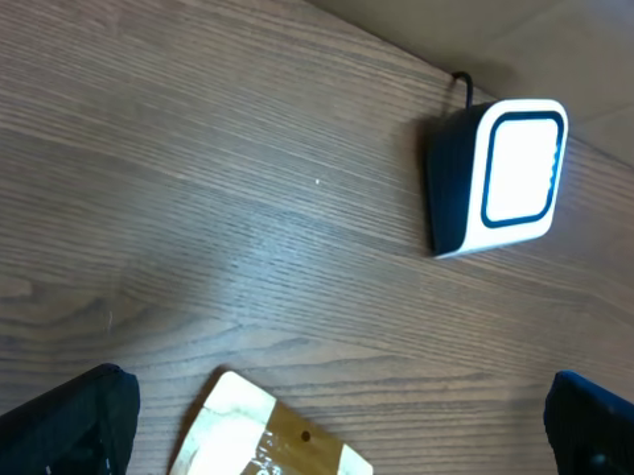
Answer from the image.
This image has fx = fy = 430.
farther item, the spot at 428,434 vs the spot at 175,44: the spot at 428,434
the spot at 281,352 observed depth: 325 mm
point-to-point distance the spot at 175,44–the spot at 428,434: 371 mm
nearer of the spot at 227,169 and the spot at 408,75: the spot at 227,169
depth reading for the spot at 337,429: 339 mm
